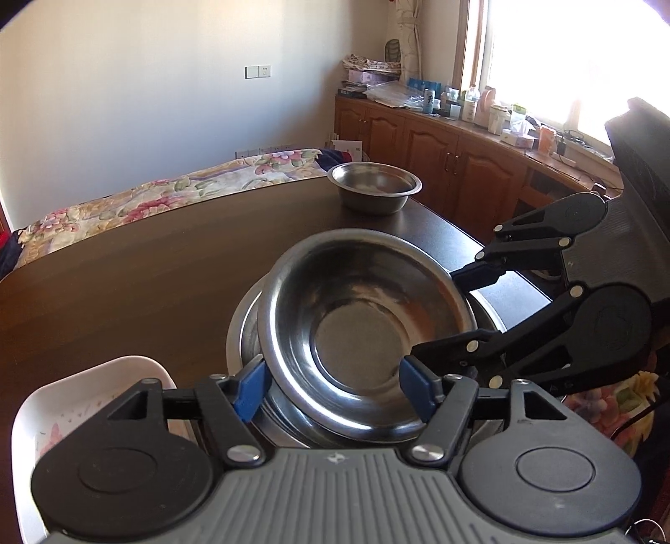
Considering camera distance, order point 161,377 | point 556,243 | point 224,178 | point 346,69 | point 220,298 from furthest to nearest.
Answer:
1. point 346,69
2. point 224,178
3. point 220,298
4. point 161,377
5. point 556,243

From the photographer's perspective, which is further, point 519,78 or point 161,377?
point 519,78

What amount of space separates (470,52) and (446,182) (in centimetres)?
93.1

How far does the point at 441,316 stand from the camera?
19.0 centimetres

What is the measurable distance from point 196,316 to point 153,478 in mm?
225

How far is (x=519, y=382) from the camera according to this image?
88 mm

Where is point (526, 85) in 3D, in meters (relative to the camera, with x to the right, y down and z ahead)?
(1.057, -1.155, 1.222)

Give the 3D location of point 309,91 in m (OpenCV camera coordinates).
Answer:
(-0.202, -1.386, 1.837)

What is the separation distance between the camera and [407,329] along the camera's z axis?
200 mm

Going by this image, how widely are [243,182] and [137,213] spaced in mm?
430

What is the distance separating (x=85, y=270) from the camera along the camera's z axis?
29.0cm

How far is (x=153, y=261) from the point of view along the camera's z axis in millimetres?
309

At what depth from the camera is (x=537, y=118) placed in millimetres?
1235

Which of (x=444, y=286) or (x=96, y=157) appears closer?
(x=444, y=286)

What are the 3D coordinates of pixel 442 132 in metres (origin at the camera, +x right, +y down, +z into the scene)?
(0.510, -0.777, 1.324)

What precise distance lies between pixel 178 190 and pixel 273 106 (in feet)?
3.699

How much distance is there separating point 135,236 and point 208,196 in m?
0.784

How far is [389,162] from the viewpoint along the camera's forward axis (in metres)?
1.734

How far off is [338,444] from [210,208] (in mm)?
378

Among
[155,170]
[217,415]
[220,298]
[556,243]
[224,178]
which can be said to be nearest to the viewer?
[217,415]

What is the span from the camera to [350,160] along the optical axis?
1361 millimetres

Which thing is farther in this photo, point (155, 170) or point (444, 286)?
point (155, 170)

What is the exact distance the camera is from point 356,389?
0.171 metres
